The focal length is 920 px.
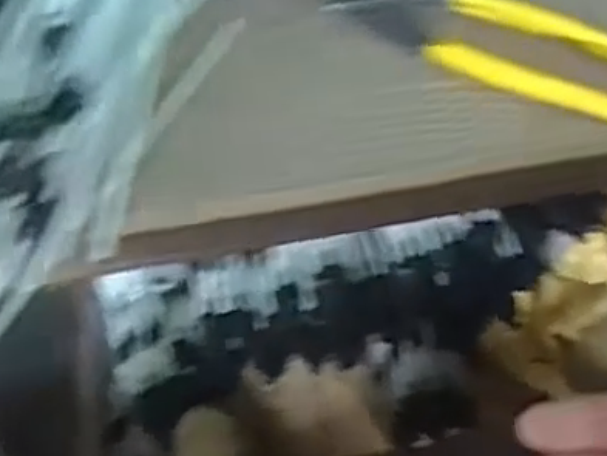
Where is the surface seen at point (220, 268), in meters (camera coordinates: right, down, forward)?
(-0.082, 0.043, 0.972)

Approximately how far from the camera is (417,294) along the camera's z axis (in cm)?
99.5

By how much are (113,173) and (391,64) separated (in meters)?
0.139

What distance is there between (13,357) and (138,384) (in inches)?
12.96

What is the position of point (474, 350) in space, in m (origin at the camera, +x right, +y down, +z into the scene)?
(0.195, 0.139, 1.021)

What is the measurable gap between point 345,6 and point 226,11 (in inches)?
2.54

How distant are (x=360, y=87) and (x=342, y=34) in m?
0.030

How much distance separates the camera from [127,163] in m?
0.411

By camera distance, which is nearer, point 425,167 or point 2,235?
point 2,235

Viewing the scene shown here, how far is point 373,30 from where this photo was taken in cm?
45.5

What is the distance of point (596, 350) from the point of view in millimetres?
1016

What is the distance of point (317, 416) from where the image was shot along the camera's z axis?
42.85 inches

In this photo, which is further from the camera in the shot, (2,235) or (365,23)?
(365,23)

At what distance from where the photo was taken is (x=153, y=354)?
3.604 feet

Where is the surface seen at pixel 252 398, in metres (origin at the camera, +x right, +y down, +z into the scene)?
(-0.056, 0.199, 1.084)

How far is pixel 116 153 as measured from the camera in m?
0.409

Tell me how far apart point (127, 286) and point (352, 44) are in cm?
77.3

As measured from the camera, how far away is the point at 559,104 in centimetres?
41.5

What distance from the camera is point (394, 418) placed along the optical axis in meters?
1.033

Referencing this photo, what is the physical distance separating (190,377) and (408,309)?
258 millimetres
